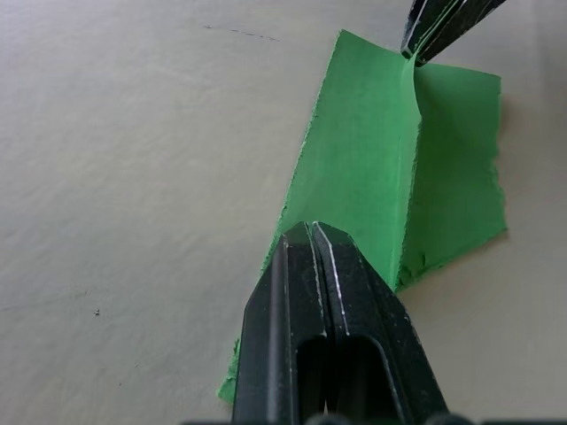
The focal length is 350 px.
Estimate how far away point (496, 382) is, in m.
0.096
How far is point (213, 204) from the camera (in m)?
0.107
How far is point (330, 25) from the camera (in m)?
0.163
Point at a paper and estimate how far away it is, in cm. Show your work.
Position in the image: (394, 168)
Opposite edges: (303, 139), (502, 200)
Size in the image = sqrt((502 - 303)^2 + (200 - 139)^2) = 208 px
True size ≈ 7.7 cm
Depth = focal length * true size / size in the image = 350 * 7.7 / 208 = 13.0 cm
